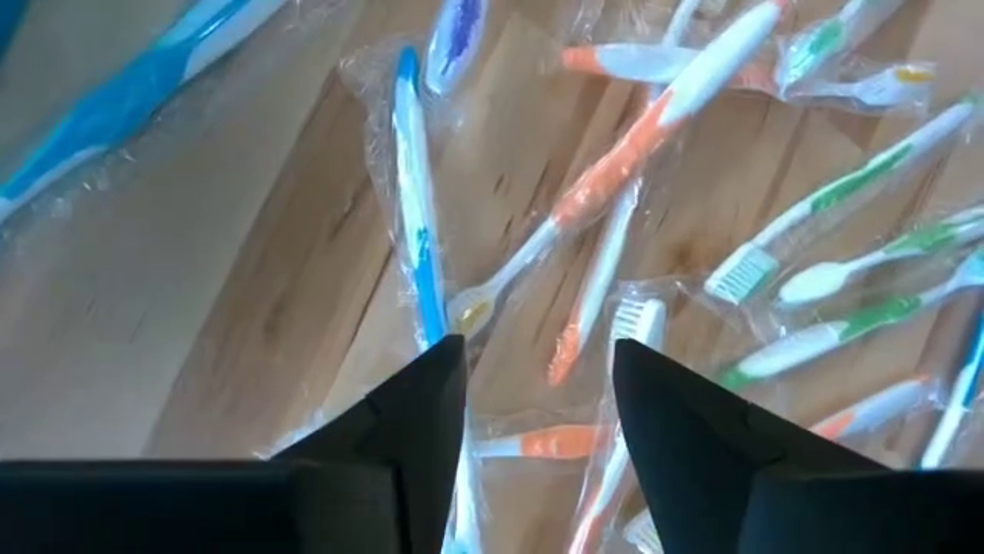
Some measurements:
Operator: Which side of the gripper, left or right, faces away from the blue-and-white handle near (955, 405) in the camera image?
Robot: left
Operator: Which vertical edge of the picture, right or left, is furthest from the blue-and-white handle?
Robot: left
